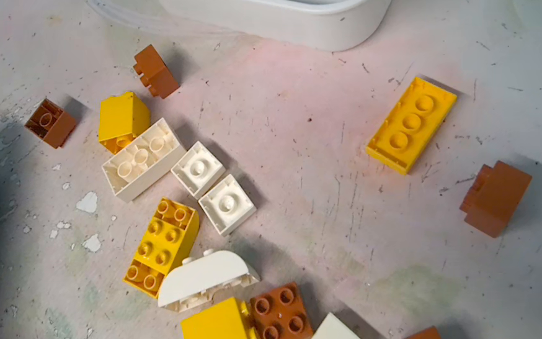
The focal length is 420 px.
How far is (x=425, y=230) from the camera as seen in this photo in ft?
0.953

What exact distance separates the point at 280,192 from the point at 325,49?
11.8 cm

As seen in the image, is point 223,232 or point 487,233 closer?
point 487,233

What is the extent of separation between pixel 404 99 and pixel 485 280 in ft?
0.399

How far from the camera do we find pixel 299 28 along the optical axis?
325 mm

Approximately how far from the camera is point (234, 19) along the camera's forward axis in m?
0.353

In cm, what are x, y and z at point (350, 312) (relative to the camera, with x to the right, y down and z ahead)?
(4.9, 8.5, 28.1)

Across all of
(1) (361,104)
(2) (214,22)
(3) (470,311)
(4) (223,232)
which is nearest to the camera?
(3) (470,311)

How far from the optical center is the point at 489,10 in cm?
33.9

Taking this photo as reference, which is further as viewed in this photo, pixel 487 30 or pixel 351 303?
pixel 487 30

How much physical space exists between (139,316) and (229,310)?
0.281ft

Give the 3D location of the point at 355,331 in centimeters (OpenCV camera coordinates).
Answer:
(5.1, 9.4, 27.7)

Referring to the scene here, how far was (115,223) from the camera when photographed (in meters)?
0.341

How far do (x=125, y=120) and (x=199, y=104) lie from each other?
66 millimetres

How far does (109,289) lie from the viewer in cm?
32.1

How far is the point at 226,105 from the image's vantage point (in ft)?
1.178

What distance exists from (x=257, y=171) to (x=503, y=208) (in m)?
0.163

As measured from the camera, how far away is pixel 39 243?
348 mm

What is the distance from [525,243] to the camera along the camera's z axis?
27.6 centimetres

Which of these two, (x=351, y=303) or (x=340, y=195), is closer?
(x=351, y=303)

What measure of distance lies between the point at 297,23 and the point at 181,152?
0.132 m

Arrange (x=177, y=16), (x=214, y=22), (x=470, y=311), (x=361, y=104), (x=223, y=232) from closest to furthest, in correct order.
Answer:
(x=470, y=311), (x=223, y=232), (x=361, y=104), (x=214, y=22), (x=177, y=16)

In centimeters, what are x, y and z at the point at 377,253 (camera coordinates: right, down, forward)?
(6.9, 5.1, 29.1)
